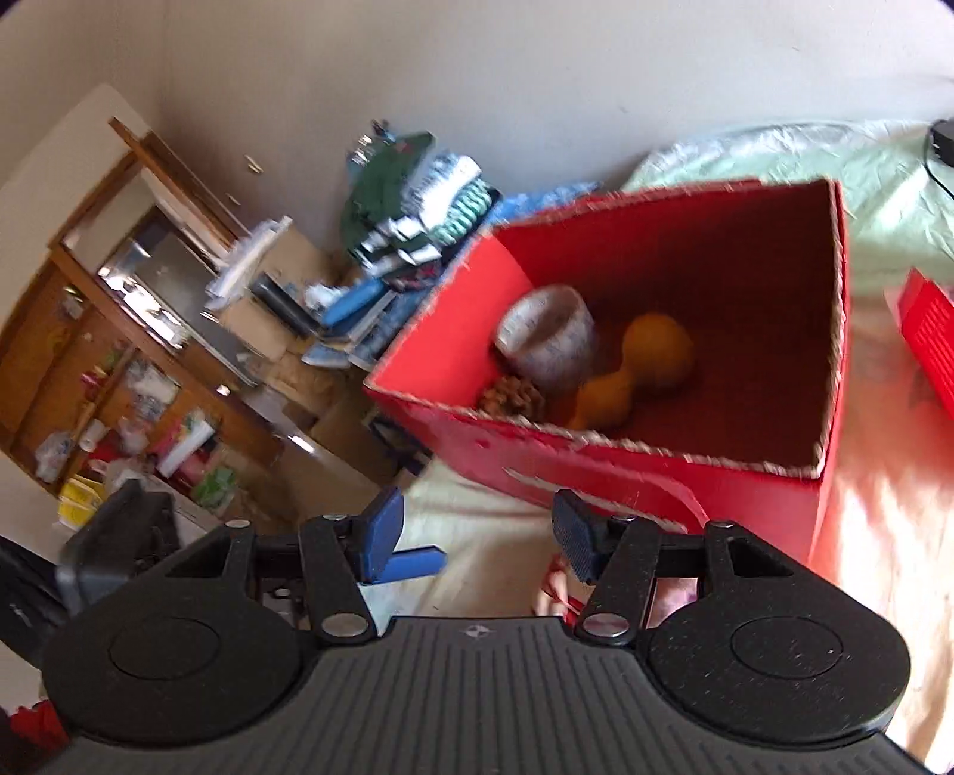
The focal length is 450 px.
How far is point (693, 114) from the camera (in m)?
0.50
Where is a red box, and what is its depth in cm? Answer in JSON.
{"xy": [746, 262], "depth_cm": 25.2}
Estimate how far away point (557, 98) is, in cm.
61.1
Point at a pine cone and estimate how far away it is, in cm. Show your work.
Pixel: (511, 396)
Edge pixels: (482, 394), (544, 401)
Size in the image = √((544 − 482)² + (401 − 394)²) = 62 px
Actual size ≈ 5.2 cm
Distance from the camera = focal length × actual size ÷ size in the image = 450 × 5.2 ÷ 62 = 37.7 cm
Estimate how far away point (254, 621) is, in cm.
5.2
